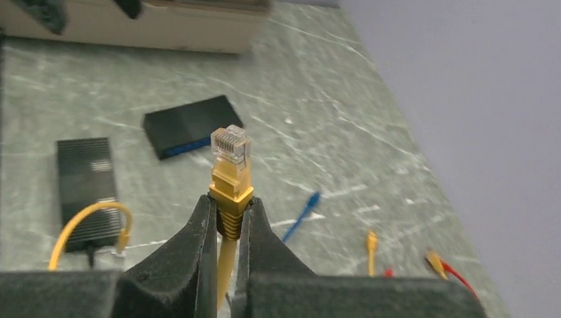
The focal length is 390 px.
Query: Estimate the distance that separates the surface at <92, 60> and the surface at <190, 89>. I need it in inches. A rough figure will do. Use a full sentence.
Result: The actual distance between the surface at <92, 60> and the surface at <190, 89> is close to 6 inches.
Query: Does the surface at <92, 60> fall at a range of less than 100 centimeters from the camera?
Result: Yes
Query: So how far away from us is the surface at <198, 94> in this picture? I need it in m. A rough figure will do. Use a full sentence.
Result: The distance between the lens and the surface at <198, 94> is 0.63 meters.
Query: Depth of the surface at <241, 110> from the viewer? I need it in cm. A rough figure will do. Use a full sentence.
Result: Looking through the camera, the surface at <241, 110> is about 65 centimeters away.
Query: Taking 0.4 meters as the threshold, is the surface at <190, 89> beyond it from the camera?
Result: Yes
